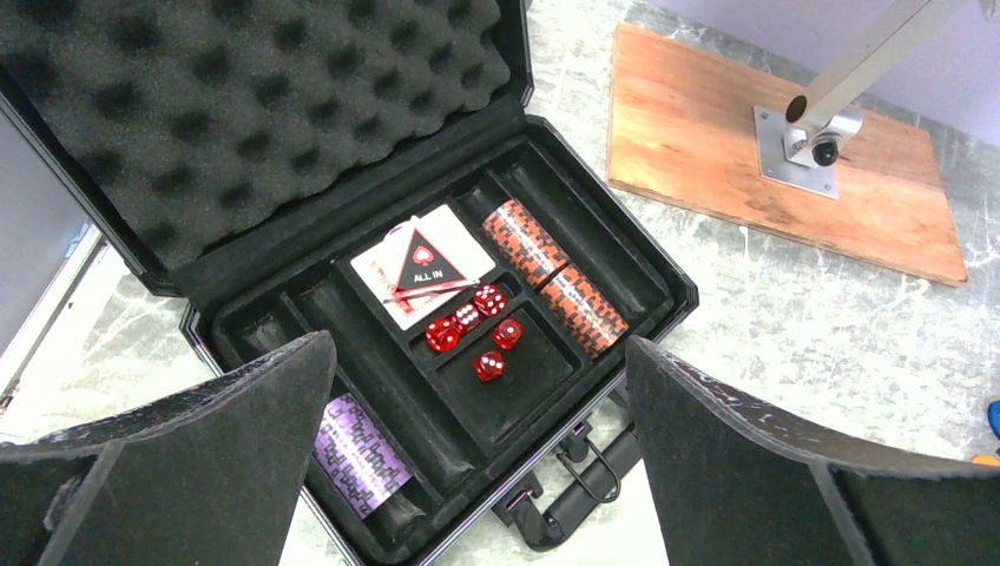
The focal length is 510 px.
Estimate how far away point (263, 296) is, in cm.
33.7
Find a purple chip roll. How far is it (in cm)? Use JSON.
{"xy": [362, 465], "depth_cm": 30.6}
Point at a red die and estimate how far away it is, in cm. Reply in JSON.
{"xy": [442, 333], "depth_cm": 37.0}
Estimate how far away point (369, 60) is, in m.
0.34
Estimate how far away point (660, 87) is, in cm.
55.0
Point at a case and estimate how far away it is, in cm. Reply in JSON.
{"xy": [251, 129], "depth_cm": 31.1}
